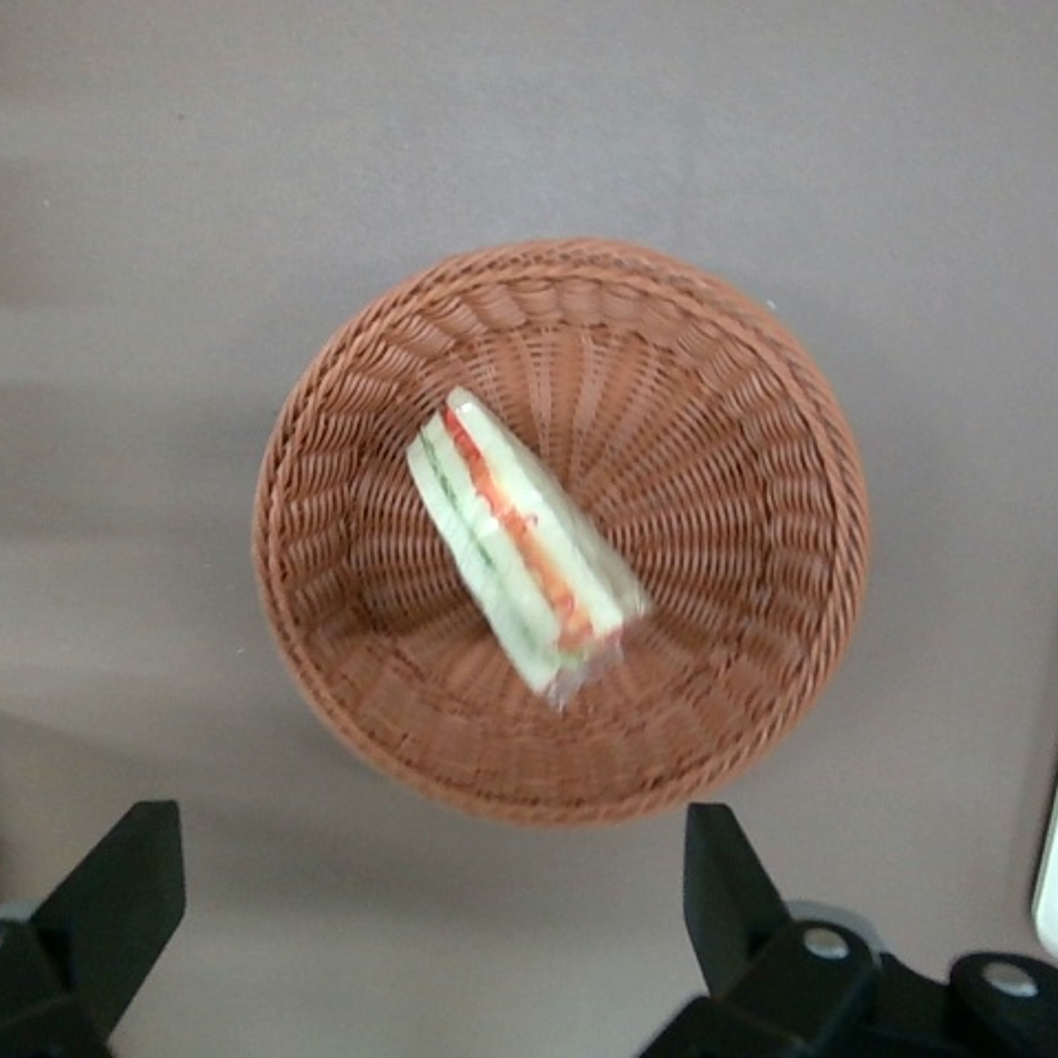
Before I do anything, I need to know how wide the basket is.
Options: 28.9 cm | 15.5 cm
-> 28.9 cm
